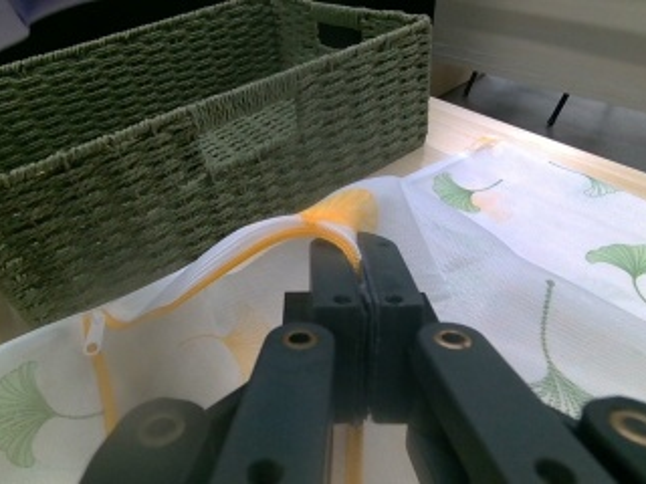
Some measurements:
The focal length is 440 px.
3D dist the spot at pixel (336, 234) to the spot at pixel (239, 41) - 501 millimetres
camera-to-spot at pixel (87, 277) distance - 287 millimetres
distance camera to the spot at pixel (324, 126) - 354 millimetres
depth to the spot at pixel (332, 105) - 347 millimetres
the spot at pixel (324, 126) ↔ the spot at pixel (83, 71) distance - 279 millimetres
